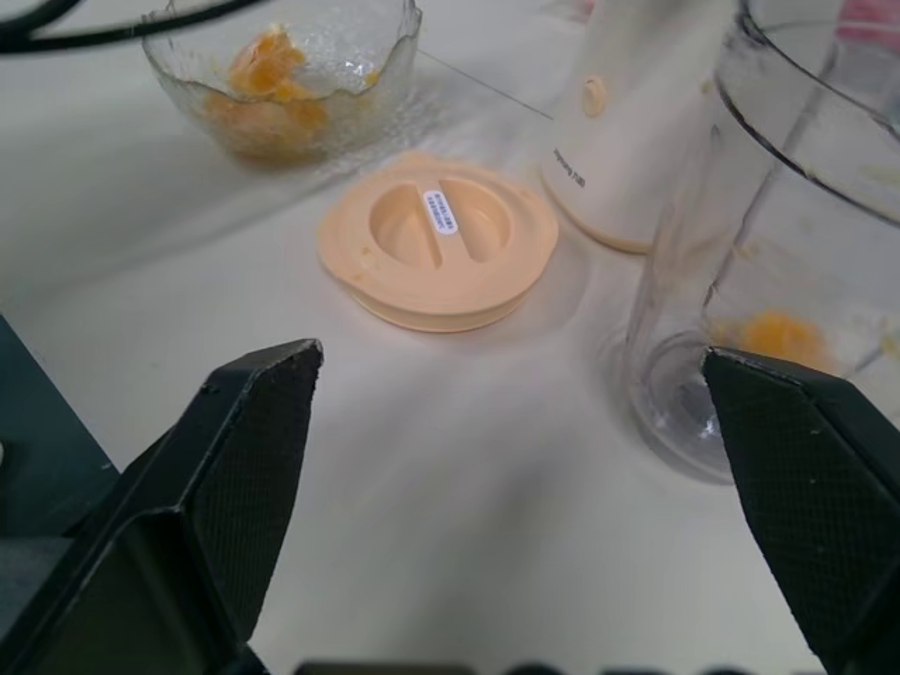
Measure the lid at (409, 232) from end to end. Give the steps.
Real size ~ 12.2 cm
Opposite edges: (340, 201), (530, 287)
Size in pixels = sqrt((530 - 340)**2 + (287 - 201)**2) = 209 px
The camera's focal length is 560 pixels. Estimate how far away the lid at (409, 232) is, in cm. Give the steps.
Depth = focal length * real size / size in pixels = 560 * 12.2 / 209 = 32.7 cm
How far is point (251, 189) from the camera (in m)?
0.364
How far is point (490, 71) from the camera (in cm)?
49.2
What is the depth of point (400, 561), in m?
0.223
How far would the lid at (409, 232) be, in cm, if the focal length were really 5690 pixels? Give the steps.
Depth = focal length * real size / size in pixels = 5690 * 12.2 / 209 = 332.1 cm
